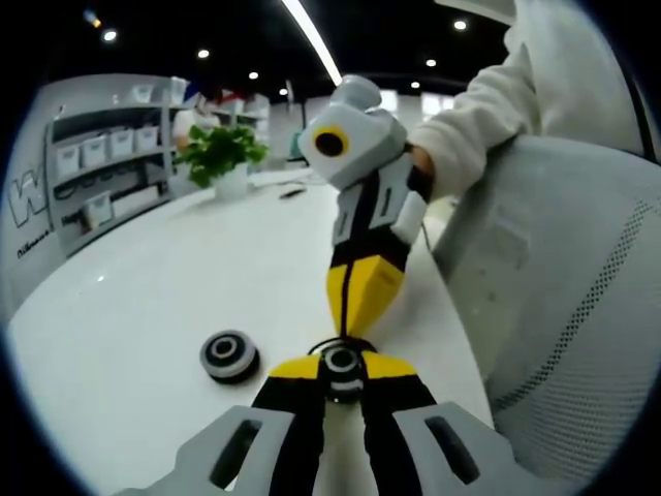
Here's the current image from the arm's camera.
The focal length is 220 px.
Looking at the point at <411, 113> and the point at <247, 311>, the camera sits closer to the point at <247, 311>.
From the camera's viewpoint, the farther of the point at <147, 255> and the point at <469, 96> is the point at <147, 255>.
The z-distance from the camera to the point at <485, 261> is 0.203 m.
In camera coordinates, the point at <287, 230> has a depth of 0.380 m.
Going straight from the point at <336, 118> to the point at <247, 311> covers 0.182 m.
